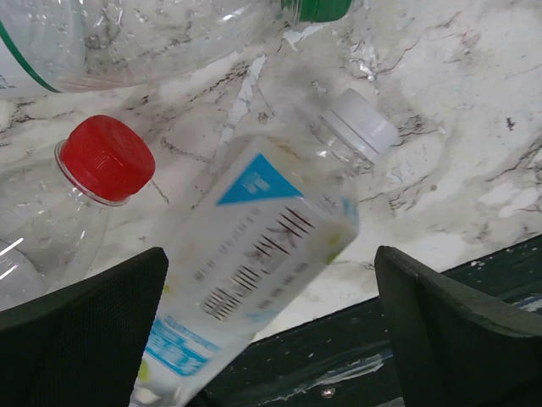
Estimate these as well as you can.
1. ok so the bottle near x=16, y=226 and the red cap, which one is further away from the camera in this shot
The bottle.
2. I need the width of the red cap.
About 3.1 cm.
